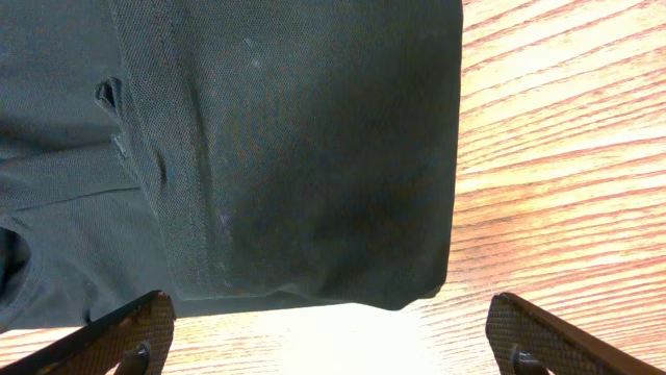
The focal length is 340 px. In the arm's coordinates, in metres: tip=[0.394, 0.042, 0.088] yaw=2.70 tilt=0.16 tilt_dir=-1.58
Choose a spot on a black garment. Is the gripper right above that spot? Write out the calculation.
Black garment: at (246, 194)
Going straight down, the gripper lands at: (340, 214)
Offset right in the picture ≈ -0.044 m
Offset up in the picture ≈ 0.013 m
Picture right, in the arm's axes = (cos(yaw), sin(yaw)) = (cos(2.70), sin(2.70)) = (-0.904, 0.427)
Picture up, in the arm's axes = (-sin(yaw), cos(yaw)) = (-0.427, -0.904)
Move = offset right · picture right + offset up · picture up = -0.044 · (-0.904, 0.427) + 0.013 · (-0.427, -0.904) = (0.034, -0.031) m
Goal = tip + move = (0.394, 0.042) + (0.034, -0.031) = (0.428, 0.011) m
Distance to move = √(0.034² + (-0.031)²) = 0.046 m
Lined up (within 0.02 m)? 0.046 ≥ 0.02, so no
